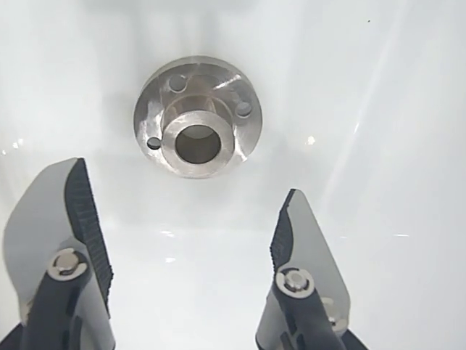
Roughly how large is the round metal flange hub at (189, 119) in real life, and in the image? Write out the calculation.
True size ≈ 5.4 cm
Edge pixels: (138, 144), (253, 90)
Apparent size = sqrt((253 - 138)^2 + (144 - 90)^2) = 127 px
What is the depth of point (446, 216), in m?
0.199
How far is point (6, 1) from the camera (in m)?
0.128
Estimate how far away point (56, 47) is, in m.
0.139
